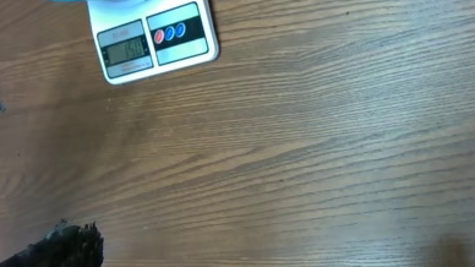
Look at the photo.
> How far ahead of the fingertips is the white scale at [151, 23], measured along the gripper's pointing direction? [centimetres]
~35.9 centimetres
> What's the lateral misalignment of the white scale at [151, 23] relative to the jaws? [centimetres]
left 16.2 centimetres
